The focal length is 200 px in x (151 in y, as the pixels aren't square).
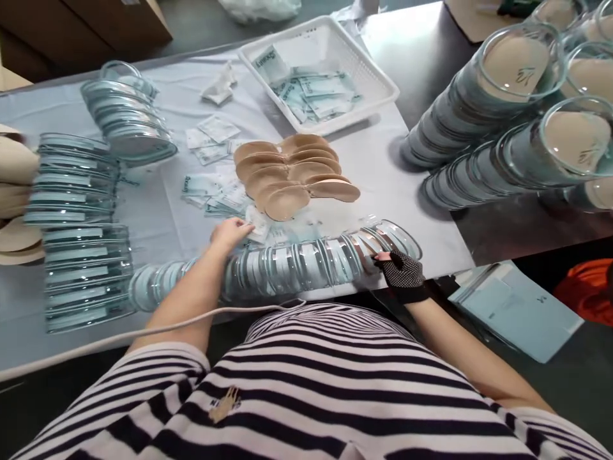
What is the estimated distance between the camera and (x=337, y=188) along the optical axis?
555 mm

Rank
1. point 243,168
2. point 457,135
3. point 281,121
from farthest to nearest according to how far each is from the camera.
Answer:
point 281,121 → point 243,168 → point 457,135

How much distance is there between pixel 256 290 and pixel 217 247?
0.544ft

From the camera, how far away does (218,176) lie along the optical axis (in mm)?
639

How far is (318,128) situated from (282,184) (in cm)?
23.6

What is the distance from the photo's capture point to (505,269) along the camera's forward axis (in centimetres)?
56.6

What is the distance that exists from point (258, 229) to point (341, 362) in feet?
1.41

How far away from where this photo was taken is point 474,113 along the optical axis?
0.36 m

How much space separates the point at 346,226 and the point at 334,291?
0.26 m

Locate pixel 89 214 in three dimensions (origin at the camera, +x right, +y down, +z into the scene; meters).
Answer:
(-0.641, -0.063, 0.622)

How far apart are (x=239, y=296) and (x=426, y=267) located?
1.851ft

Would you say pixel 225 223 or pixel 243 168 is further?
pixel 243 168

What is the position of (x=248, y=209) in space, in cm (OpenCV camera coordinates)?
(-15.4, -7.3, 54.6)

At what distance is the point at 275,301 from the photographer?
0.60 m

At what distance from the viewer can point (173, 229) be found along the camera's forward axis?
66.1 centimetres

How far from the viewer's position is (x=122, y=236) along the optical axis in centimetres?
62.6

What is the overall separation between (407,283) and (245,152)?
0.59 m

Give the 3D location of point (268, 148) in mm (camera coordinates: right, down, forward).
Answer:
(-107, -303, 564)

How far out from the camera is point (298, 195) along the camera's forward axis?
57.4cm

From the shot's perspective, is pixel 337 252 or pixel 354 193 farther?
pixel 354 193

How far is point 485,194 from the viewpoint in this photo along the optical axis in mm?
444

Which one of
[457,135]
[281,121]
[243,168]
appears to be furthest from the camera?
[281,121]
